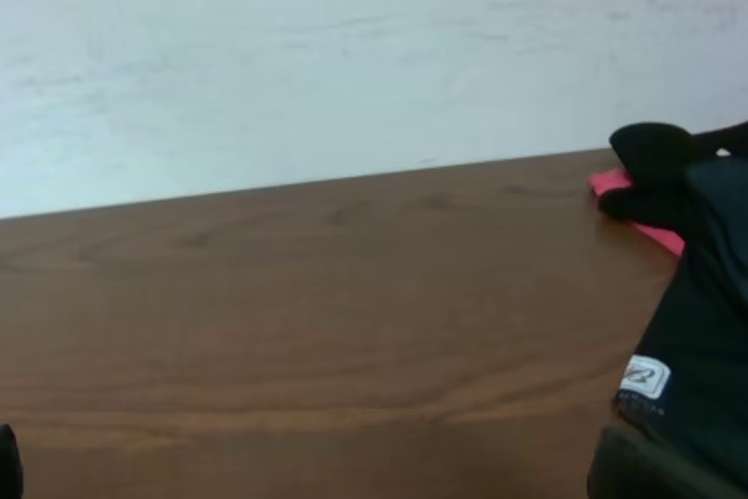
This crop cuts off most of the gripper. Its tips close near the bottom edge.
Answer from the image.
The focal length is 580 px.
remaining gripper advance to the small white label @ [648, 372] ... 7.6 inches.
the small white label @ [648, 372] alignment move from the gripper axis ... Right 7.5 inches, down 4.6 inches.
